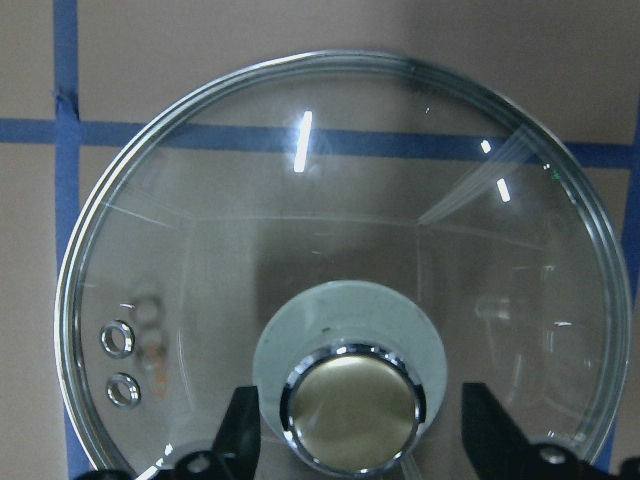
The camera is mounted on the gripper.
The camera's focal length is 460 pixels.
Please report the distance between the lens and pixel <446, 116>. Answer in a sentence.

The camera depth at pixel <446, 116> is 18.6 cm.

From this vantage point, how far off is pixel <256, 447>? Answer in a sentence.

The range from the camera to pixel <256, 447> is 14.5 cm.

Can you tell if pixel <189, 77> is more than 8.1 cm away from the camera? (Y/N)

Y.

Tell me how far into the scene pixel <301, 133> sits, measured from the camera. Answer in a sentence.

The range from the camera to pixel <301, 133> is 18.8 cm.

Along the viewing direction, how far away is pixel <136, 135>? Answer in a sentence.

In camera coordinates, pixel <136, 135> has a depth of 18.8 cm.

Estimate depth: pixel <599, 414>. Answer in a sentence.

Pixel <599, 414> is at a depth of 20.3 cm.

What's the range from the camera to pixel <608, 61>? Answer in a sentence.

The range from the camera to pixel <608, 61> is 18.4 cm.

